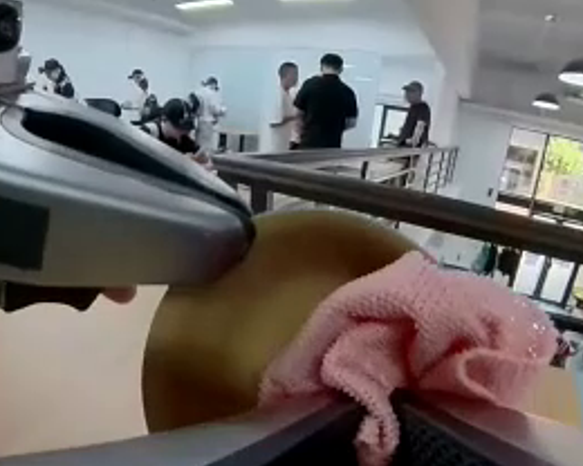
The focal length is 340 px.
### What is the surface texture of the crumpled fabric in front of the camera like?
Knobbly, with small raised bumps

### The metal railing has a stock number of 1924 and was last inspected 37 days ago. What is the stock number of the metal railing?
The metal railing's stock number is 1924.

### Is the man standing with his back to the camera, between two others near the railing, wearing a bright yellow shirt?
No, his shirt is black.

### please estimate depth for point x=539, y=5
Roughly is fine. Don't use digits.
twelve feet

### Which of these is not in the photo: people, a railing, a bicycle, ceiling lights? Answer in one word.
Bicycle

